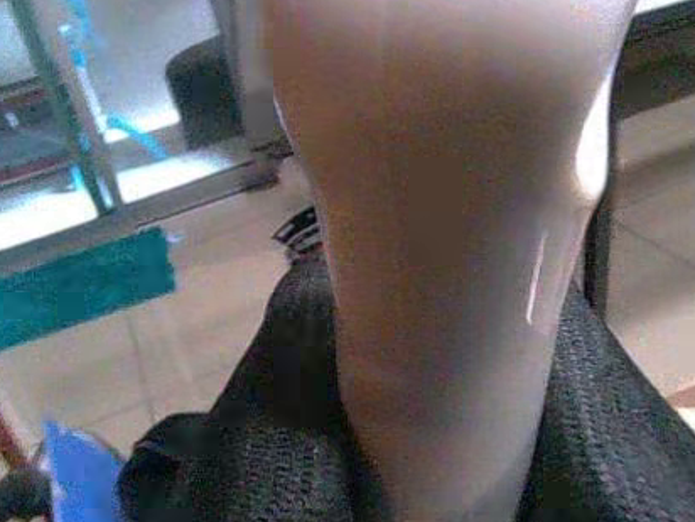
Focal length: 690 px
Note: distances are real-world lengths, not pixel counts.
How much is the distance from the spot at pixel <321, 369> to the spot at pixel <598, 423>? Around 0.026 m, point to point.
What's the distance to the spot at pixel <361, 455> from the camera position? I'd say 0.062 m.
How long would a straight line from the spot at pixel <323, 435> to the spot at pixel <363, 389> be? Just about 0.006 m.
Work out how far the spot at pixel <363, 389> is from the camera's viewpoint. Maybe 0.061 m.
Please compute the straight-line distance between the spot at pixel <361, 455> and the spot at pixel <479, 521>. Roughly 0.013 m in a straight line.
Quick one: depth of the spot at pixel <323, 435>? I'd say 0.061 m.
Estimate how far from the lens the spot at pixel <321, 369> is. 0.065 m or so.
